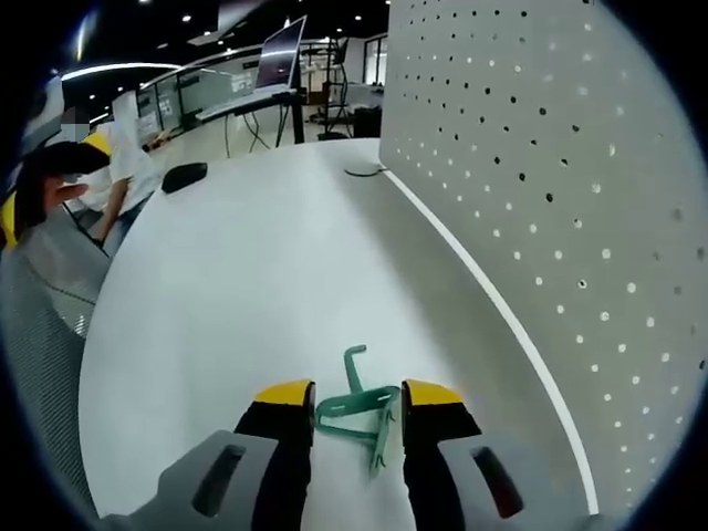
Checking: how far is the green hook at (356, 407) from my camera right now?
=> 113 mm
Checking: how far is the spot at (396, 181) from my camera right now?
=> 308 mm
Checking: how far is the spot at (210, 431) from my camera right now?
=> 97 mm
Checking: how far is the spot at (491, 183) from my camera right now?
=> 149 mm
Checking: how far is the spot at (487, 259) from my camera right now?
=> 176 mm
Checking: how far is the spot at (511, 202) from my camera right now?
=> 136 mm
